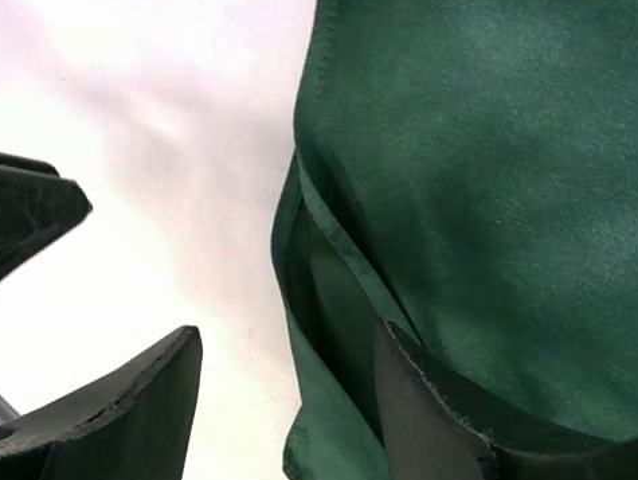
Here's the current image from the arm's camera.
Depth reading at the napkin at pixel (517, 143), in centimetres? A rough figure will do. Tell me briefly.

15 centimeters, roughly.

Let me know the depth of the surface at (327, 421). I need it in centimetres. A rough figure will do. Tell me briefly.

Approximately 21 centimeters.

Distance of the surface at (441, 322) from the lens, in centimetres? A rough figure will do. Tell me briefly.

Estimated at 18 centimeters.

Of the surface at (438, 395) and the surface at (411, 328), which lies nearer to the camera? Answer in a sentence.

The surface at (438, 395) sits closer.

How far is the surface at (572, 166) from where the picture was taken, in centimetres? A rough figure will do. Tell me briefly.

Estimated at 15 centimeters.

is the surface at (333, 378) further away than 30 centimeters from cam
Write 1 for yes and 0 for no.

0

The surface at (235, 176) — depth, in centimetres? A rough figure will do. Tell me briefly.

Roughly 21 centimeters from the viewpoint.

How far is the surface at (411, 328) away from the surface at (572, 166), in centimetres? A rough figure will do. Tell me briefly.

Approximately 7 centimeters.

